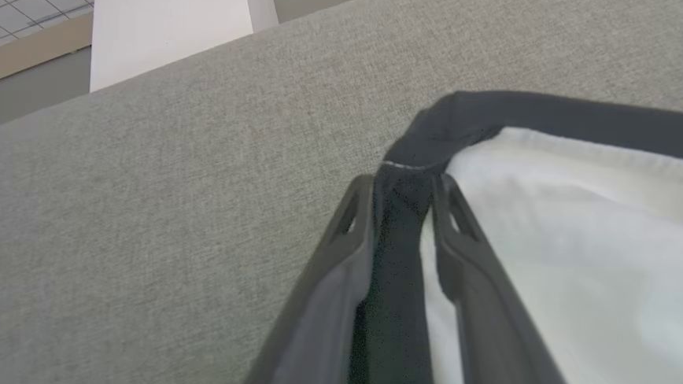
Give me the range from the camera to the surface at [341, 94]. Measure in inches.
6.4 in

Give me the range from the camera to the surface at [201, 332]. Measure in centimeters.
14.5 cm

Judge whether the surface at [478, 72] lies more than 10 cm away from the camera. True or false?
true

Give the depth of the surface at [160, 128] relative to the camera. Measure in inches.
7.1 in

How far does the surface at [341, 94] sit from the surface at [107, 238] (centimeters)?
11.1 cm

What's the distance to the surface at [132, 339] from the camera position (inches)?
5.9 in

